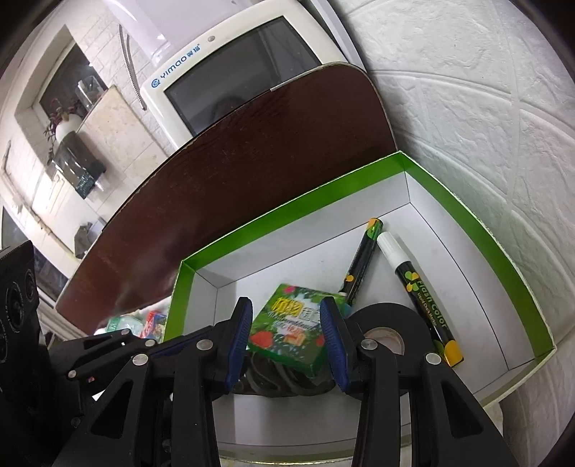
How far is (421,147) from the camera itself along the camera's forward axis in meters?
0.19

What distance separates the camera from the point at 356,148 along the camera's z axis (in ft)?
0.65

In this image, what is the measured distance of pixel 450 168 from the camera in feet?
0.51

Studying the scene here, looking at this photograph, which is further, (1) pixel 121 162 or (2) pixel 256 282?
(1) pixel 121 162

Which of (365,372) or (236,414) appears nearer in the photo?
(365,372)

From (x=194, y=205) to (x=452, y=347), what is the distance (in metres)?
0.27

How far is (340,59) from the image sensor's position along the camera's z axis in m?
0.17

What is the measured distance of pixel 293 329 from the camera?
0.14 m

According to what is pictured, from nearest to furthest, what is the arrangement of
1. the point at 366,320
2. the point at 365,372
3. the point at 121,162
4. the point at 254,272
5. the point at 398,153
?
the point at 365,372
the point at 366,320
the point at 398,153
the point at 254,272
the point at 121,162

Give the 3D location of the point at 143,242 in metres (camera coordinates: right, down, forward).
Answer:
(-0.186, -0.004, 0.245)

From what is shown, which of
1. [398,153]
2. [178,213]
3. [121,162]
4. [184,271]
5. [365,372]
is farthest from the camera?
[121,162]

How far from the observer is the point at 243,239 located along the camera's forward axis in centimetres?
23.9

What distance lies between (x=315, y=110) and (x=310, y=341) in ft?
0.61

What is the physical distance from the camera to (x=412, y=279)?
0.16 m

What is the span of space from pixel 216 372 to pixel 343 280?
0.16 meters

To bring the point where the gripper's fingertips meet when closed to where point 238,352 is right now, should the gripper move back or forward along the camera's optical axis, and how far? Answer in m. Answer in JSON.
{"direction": "back", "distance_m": 0.046}

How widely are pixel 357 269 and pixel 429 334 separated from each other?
0.298 feet

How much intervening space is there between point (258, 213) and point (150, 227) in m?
0.14

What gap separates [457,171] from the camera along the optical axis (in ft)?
0.48

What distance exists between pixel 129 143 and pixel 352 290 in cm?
84.8

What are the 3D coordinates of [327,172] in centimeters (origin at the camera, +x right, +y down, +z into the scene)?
(4.2, -7.4, 21.3)

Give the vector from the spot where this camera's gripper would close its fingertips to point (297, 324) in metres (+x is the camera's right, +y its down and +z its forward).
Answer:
(0.007, 0.017, 0.015)

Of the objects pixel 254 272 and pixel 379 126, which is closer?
pixel 379 126

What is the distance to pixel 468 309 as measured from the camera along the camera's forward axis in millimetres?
126

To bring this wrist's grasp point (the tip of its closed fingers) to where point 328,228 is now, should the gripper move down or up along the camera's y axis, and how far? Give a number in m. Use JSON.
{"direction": "up", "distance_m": 0.055}

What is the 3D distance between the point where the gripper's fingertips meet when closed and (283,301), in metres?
0.04

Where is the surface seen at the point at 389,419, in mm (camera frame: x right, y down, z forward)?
(28, 48, 42)
